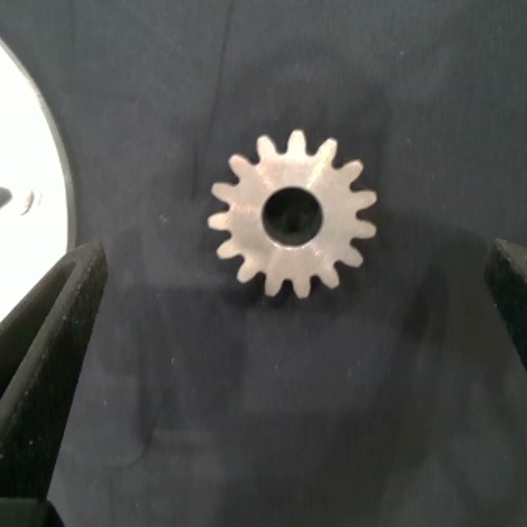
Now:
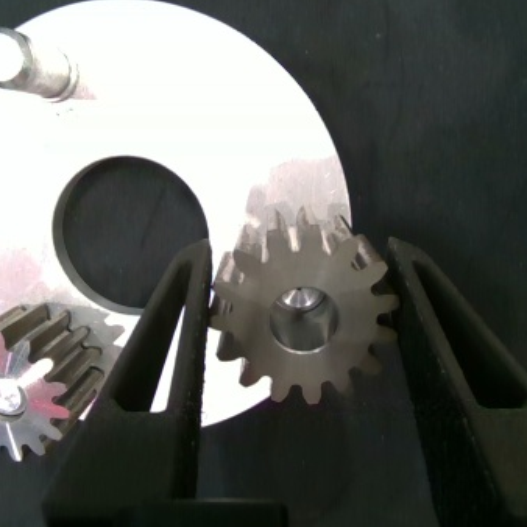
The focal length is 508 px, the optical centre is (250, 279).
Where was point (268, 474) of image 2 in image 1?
[78, 422]
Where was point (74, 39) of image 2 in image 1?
out of view
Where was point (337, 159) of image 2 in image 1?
[16, 68]
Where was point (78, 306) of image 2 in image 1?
out of view
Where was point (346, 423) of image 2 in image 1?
[134, 351]
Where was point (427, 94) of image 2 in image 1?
out of view
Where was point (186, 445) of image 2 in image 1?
on the gripper
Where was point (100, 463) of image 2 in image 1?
on the gripper
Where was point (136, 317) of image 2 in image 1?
out of view
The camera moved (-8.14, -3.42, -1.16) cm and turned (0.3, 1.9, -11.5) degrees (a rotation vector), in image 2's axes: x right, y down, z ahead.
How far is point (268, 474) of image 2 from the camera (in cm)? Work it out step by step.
In image 1: (78, 422)
Lens distortion: small
Without the rotation = (78, 422) rotated by (-0.3, -1.9, 11.5) degrees = (33, 387)
Disparity in x = 33 − 268 = -235 px
Pixels from centre = 33 − 250 = -217 px
Depth = (focal length × move right − pixels from centre × move ahead) ÷ disparity = (508 × (-8.14) − (-217) × (-1.16)) ÷ (-235) = (-4135.12 − 251.72) ÷ (-235) = -4386.84 ÷ (-235) = 18.7 cm
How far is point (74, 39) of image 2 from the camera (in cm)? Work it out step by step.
In image 1: out of view, so can't triangulate
Depth by eye ≈ 14.5 cm
